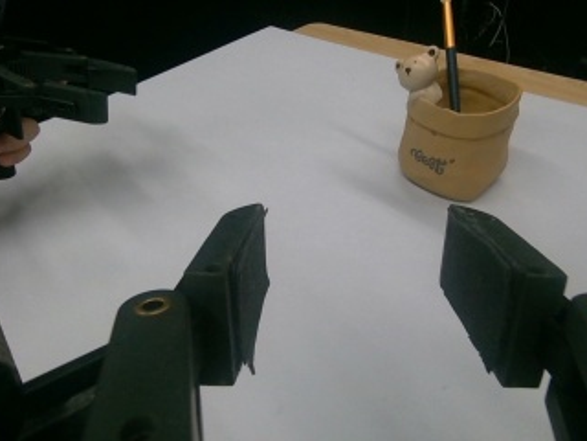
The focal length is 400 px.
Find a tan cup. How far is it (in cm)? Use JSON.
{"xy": [454, 142], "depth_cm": 27.7}
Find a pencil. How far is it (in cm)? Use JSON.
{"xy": [454, 100], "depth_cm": 30.3}
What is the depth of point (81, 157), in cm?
43.0
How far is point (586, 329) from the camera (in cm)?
6.2
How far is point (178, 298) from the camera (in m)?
0.070
